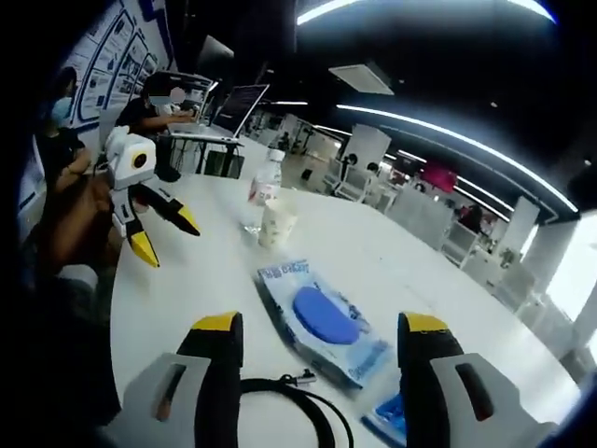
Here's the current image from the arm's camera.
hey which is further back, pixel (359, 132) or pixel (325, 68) Probably pixel (359, 132).
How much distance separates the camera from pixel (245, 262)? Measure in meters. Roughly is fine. 0.3 meters from the camera.
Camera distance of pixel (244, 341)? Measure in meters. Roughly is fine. Around 0.2 meters.
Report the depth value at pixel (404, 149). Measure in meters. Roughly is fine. Looks like 4.7 meters.
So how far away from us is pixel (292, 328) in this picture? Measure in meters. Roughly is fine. 0.2 meters.
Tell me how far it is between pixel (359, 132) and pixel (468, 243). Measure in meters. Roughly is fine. About 3.9 meters apart.
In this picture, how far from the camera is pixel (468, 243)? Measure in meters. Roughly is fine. That's 2.1 meters.
